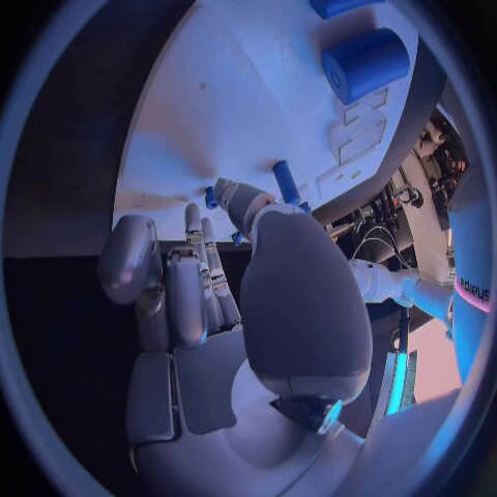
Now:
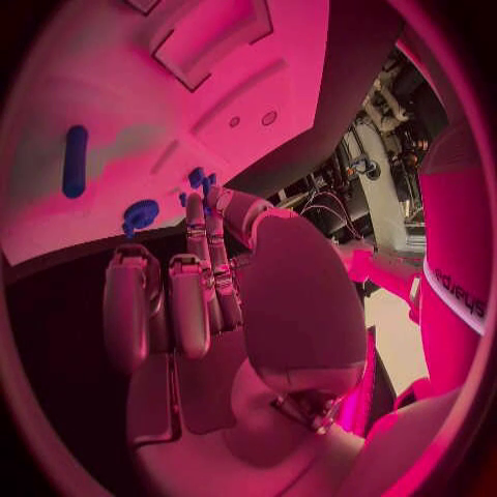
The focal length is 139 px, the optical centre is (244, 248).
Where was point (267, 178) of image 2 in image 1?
[333, 211]
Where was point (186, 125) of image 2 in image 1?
[316, 175]
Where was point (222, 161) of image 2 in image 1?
[319, 198]
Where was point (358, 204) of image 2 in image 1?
[404, 234]
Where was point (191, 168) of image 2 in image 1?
[302, 201]
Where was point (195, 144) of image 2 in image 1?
[313, 187]
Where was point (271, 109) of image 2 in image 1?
[358, 169]
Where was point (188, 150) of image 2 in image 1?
[308, 190]
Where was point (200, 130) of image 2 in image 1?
[321, 179]
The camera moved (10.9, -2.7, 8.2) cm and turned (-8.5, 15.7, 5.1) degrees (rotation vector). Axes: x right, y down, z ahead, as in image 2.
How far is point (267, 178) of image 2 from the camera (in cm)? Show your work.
Match in image 1: (333, 211)
Lens distortion: too large to triangulate
Depth by eye ~ 40.1 cm
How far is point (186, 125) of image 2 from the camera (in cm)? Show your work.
Match in image 1: (316, 175)
Lens distortion: too large to triangulate
Depth by eye ~ 11.3 cm
